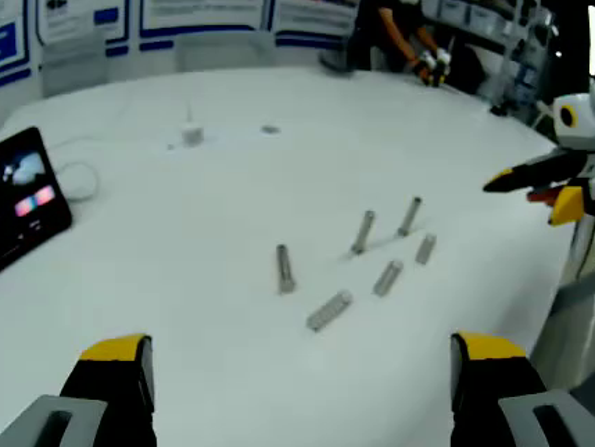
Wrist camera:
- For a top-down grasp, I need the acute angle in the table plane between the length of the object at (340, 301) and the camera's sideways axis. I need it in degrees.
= 44
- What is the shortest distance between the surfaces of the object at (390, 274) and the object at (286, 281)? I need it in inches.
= 3
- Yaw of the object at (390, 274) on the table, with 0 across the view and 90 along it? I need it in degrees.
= 53
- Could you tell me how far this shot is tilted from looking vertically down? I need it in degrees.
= 49
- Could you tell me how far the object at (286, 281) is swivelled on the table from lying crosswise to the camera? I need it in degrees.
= 81
